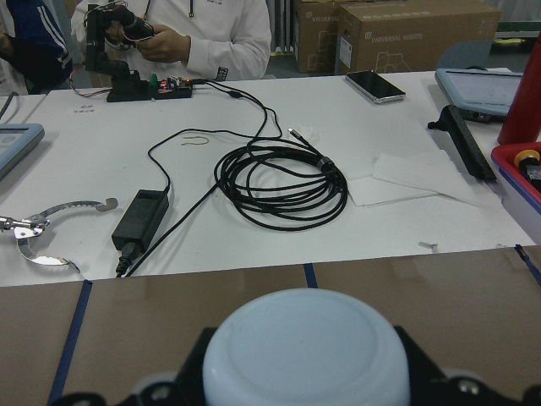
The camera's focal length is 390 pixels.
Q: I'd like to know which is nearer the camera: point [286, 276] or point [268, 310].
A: point [268, 310]
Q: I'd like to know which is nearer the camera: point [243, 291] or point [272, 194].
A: point [243, 291]
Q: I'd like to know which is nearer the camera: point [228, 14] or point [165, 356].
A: point [165, 356]
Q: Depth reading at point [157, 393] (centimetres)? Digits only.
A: 10.5
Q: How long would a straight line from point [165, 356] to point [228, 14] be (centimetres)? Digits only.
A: 110.8
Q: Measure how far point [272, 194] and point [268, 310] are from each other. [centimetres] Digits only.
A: 52.0
